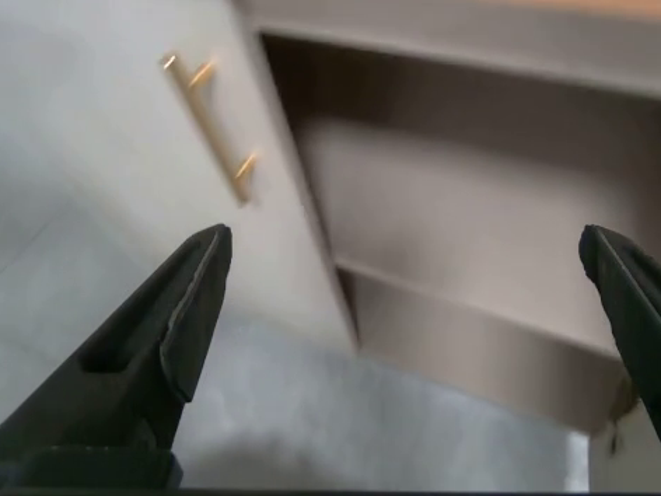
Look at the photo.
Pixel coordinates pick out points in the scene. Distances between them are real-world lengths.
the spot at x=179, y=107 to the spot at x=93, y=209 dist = 423 mm.
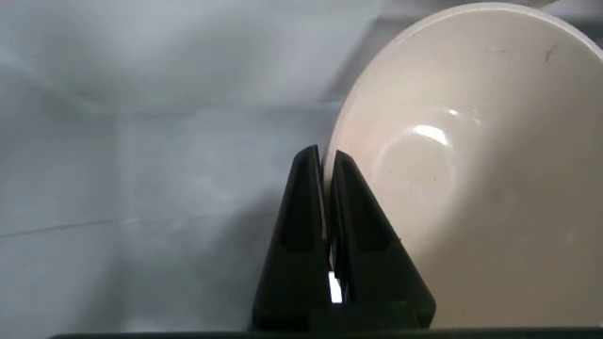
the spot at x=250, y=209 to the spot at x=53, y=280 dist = 365 mm.
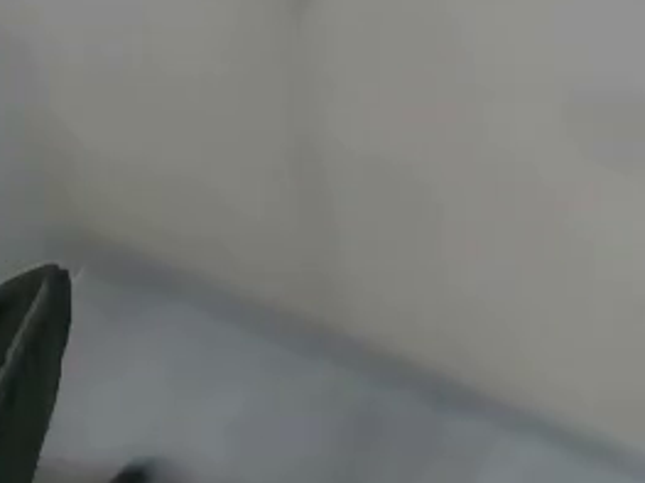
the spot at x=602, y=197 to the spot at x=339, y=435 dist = 427 mm.
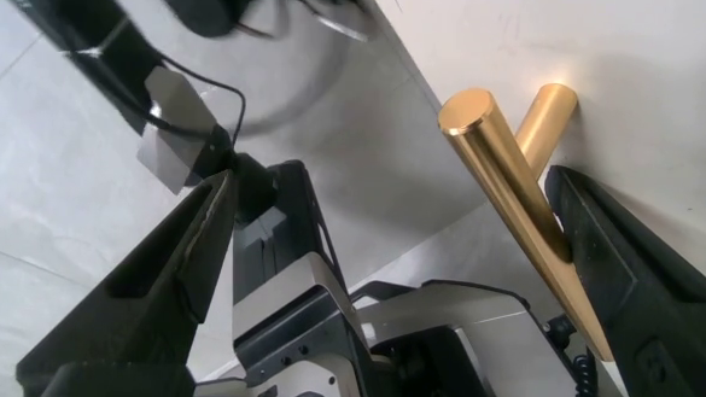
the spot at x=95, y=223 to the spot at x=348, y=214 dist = 485 mm.
